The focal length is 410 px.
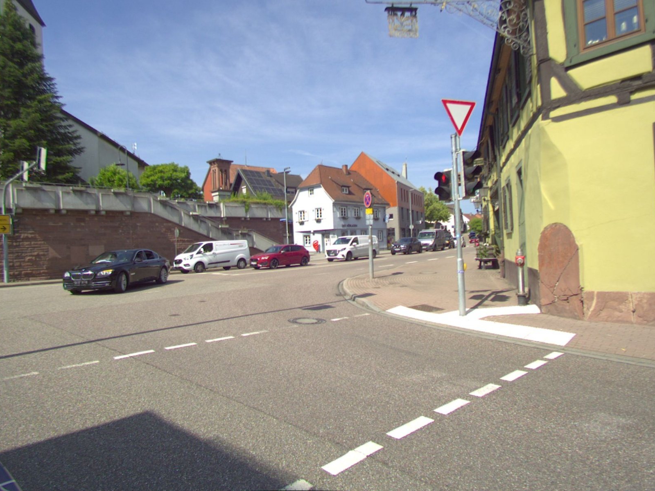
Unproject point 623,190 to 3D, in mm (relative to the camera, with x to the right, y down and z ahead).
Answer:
(4807, -869, 7039)

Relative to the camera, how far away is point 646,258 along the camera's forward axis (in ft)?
22.5

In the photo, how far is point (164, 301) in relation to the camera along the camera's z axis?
37.8 ft

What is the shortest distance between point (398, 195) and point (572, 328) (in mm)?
53472

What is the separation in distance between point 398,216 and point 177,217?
1463 inches

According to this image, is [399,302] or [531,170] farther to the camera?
[399,302]

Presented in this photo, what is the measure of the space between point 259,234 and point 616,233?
3292 centimetres

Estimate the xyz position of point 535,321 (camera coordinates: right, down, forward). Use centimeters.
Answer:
(369, 132, 761)

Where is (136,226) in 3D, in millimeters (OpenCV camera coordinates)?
(-12882, -1286, 26649)

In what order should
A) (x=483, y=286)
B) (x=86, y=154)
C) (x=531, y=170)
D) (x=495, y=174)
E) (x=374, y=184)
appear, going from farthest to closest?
(x=374, y=184) → (x=86, y=154) → (x=495, y=174) → (x=483, y=286) → (x=531, y=170)

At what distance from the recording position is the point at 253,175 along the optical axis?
187 feet

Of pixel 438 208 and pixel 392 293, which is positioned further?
pixel 438 208

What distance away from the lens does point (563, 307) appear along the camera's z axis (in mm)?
7799

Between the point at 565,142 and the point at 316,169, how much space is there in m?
41.7

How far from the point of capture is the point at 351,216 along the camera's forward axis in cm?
4747

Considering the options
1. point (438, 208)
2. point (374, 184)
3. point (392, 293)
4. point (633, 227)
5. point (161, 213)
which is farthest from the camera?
point (438, 208)

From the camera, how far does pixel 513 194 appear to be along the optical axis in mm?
13472

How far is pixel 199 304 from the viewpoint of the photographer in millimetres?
10844

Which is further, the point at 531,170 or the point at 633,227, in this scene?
the point at 531,170

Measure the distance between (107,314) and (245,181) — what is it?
154 ft

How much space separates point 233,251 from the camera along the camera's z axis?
2703 cm

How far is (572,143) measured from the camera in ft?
24.5

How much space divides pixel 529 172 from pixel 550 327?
382 centimetres
